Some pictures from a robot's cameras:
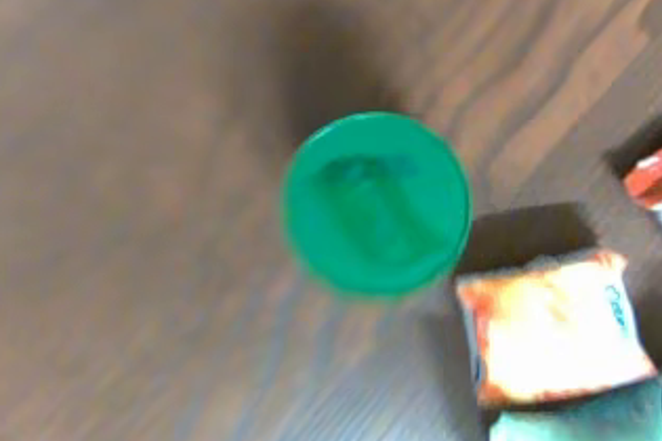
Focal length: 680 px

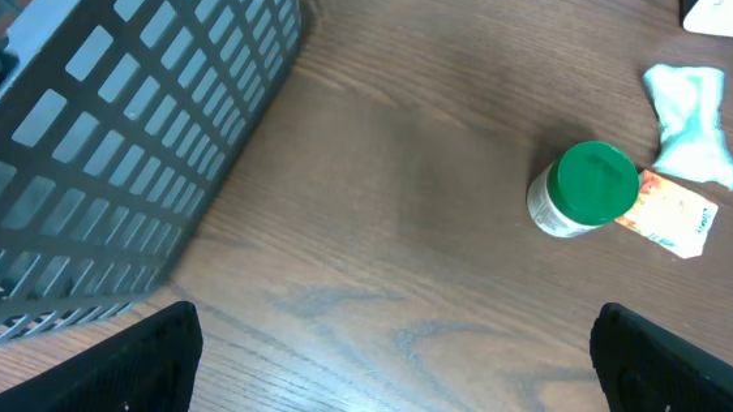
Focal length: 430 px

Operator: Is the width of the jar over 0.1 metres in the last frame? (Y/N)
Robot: N
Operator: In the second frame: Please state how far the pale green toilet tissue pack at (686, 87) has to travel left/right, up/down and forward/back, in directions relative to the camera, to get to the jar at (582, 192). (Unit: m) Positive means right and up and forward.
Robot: -0.160, -0.106, -0.110
